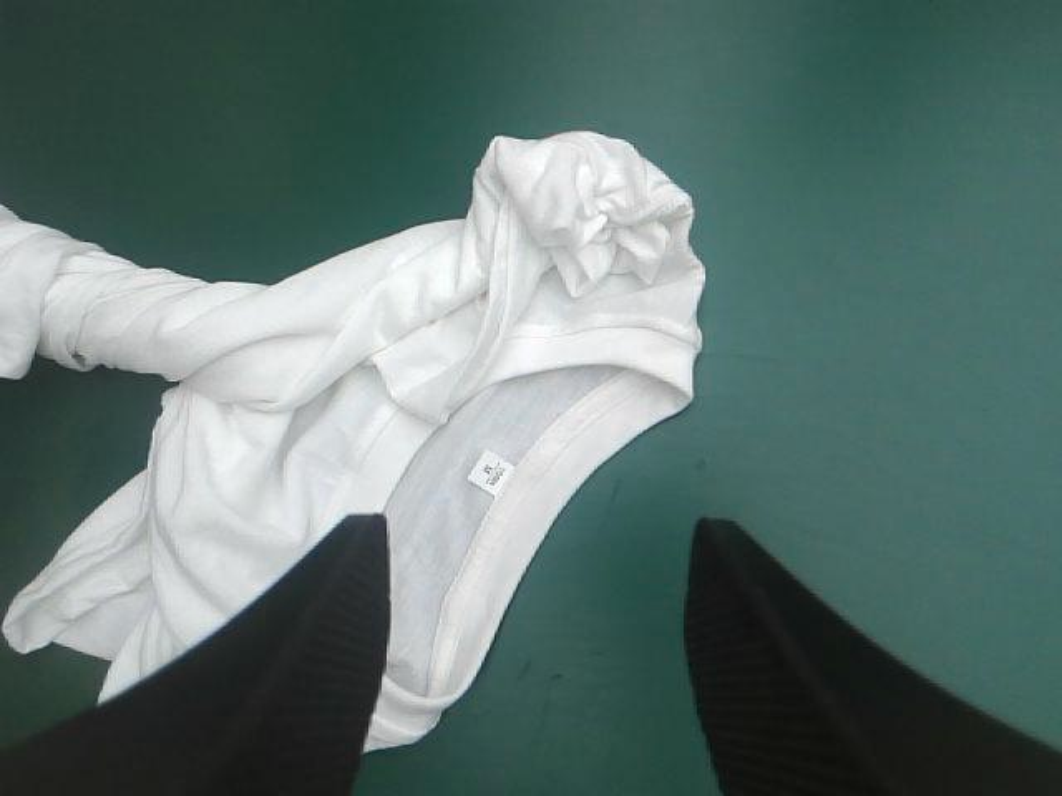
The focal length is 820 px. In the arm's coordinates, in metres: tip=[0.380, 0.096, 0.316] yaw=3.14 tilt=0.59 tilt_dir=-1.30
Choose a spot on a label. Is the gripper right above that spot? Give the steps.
Label: pixel (485, 478)
Spot straight below the gripper: (626, 547)
Offset right in the picture ≈ -0.059 m
Offset up in the picture ≈ 0.028 m
Picture right, in the arm's axes = (cos(yaw), sin(yaw)) = (cos(3.14), sin(3.14)) = (-1.000, 0.002)
Picture up, in the arm's axes = (-sin(yaw), cos(yaw)) = (-0.002, -1.000)
Move = offset right × picture right + offset up × picture up = -0.059 × (-1.000, 0.002) + 0.028 × (-0.002, -1.000) = (0.059, -0.028) m
New position = tip + move = (0.380, 0.096) + (0.059, -0.028) = (0.439, 0.068) m
Length of the move = √(0.059² + (-0.028)²) = 0.065 m
Lined up (within 0.02 m)? 0.065 ≥ 0.02, so no
